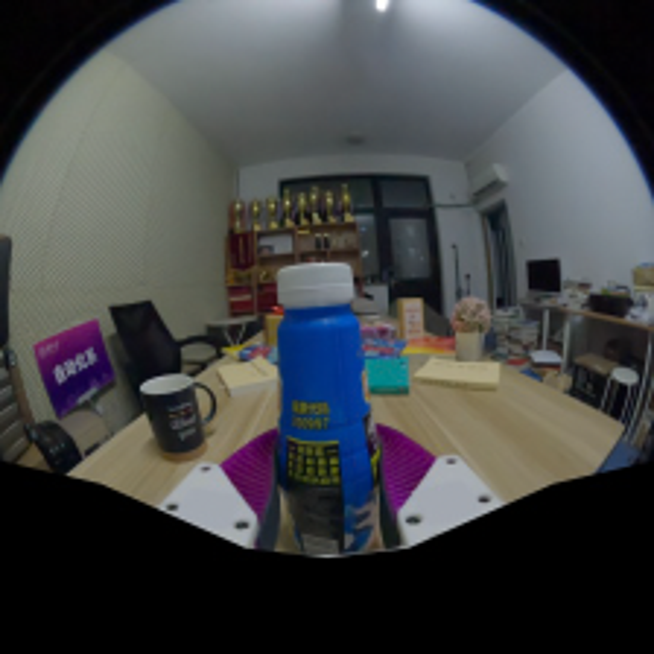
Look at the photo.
For this image, determine the depth of point (147, 375). Use millimeters. Just the number. 1134
How far is the black ceramic mug from where the picture was taken, in millimeters? Just the number. 283
Estimate depth: the turquoise packet. Use millimeters. Just the number. 563
Of the white screw cap and point (503, 299), which one is farther from the camera? point (503, 299)
